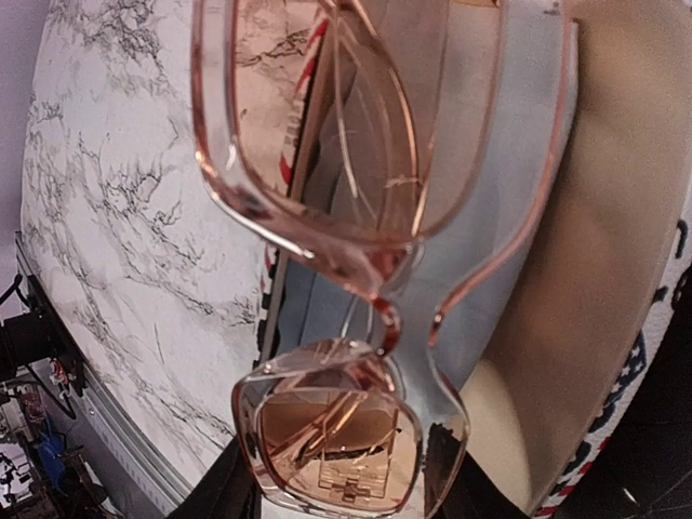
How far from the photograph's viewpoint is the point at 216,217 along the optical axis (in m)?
0.172

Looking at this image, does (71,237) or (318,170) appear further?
(71,237)

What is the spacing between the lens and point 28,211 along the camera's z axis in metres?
0.387

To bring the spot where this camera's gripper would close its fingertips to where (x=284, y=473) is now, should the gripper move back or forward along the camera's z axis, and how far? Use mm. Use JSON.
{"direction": "back", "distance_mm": 26}

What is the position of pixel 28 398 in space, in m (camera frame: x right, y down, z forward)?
(-0.697, 0.320, 0.599)

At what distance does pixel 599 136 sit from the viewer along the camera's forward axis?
0.222 feet

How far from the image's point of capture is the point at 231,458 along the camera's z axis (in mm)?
67

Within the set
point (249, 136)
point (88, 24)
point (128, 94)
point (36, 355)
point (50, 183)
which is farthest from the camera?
point (36, 355)

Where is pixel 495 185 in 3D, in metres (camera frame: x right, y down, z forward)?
(0.042, -0.019, 0.091)

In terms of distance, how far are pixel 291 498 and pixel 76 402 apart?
0.493m

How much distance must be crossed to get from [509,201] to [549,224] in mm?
12

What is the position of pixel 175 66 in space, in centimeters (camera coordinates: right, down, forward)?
(-9.0, -10.5, 17.5)

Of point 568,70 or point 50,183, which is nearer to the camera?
point 568,70

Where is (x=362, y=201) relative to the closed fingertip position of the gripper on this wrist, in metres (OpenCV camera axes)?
(0.006, -0.068, 0.012)

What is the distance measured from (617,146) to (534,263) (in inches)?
1.48

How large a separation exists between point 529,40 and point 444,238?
58mm

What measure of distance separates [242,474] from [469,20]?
0.129 metres

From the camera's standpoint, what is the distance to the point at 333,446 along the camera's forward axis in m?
0.067

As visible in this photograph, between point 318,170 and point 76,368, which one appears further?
point 76,368

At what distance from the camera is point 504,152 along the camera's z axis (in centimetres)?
8.8

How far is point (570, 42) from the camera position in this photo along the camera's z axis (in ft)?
0.224

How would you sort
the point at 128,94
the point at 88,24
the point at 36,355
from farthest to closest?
the point at 36,355
the point at 88,24
the point at 128,94

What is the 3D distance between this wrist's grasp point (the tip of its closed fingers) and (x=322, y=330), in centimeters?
3.4

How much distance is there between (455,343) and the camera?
10.6 cm

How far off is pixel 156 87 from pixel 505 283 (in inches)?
8.21

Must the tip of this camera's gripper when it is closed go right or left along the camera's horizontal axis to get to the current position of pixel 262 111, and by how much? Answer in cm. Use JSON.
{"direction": "left", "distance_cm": 3.3}

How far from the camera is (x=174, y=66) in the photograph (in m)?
0.176
